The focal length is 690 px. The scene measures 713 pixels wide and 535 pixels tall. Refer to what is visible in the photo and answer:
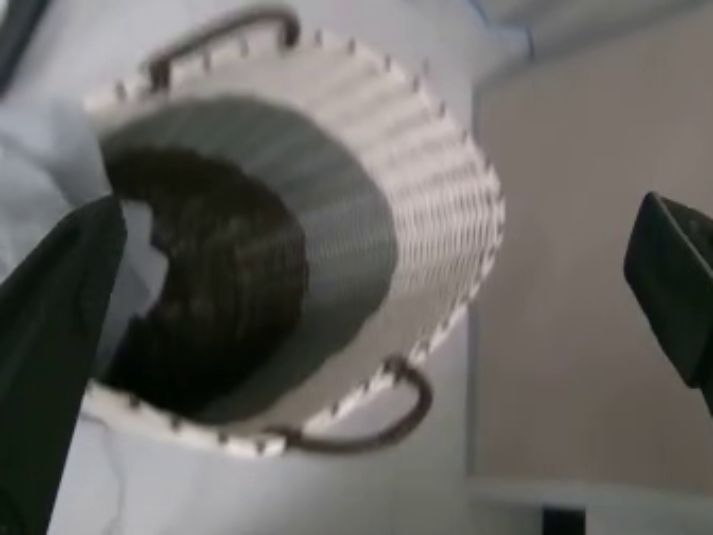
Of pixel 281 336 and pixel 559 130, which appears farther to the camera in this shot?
pixel 559 130

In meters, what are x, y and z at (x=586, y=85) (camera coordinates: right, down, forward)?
(0.392, -0.311, 1.175)

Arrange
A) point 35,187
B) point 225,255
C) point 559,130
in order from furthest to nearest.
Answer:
point 559,130 > point 225,255 > point 35,187

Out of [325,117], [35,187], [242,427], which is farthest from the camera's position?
[325,117]

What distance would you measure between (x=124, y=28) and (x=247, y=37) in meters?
0.552

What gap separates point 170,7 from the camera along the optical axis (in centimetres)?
100.9

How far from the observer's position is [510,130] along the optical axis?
1.290 m

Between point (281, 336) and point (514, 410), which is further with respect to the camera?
point (514, 410)

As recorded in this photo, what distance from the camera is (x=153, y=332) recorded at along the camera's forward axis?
0.899 m

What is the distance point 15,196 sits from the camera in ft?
1.396

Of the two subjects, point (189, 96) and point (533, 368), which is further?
point (533, 368)

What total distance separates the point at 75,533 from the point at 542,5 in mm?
1257

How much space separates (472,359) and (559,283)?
0.692ft

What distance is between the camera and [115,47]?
0.947m

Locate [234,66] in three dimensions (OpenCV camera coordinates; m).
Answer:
(-0.102, -0.168, 0.562)

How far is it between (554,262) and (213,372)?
0.591 m

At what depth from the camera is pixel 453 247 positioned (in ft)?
2.452

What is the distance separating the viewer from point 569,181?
117.1 centimetres

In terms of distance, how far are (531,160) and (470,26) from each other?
371mm

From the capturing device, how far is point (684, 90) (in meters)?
1.050

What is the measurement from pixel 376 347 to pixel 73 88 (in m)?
0.571

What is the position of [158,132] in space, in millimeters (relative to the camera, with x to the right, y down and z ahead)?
(-214, -146, 729)

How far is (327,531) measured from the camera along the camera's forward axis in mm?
1030
